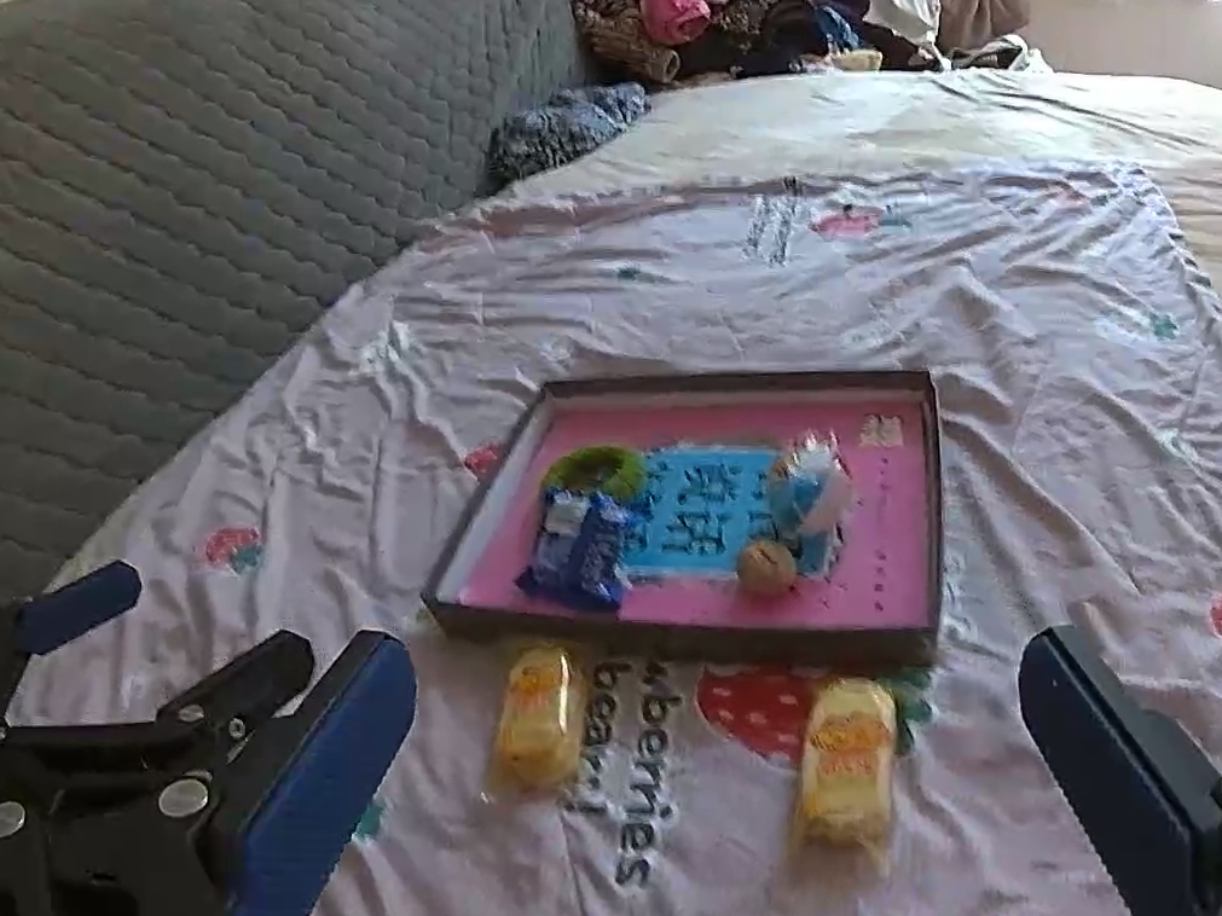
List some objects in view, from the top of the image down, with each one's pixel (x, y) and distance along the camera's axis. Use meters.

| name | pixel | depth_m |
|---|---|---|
| green round object | [620, 473] | 0.496 |
| blue snack packet | [575, 563] | 0.432 |
| pink shallow box | [880, 603] | 0.398 |
| yellow packaged snack | [539, 735] | 0.337 |
| yellow packaged snack | [849, 758] | 0.299 |

